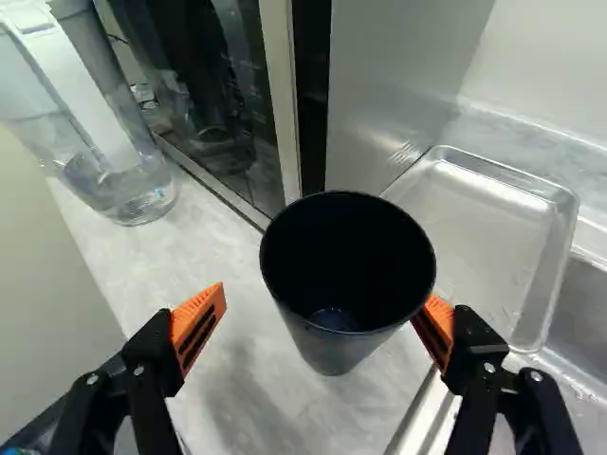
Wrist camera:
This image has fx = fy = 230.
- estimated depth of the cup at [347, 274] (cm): 18.7
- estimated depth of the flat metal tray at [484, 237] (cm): 30.9
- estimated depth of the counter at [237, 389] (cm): 21.3
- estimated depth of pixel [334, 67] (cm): 13.3
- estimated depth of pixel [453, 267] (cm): 27.8
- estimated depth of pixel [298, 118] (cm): 14.4
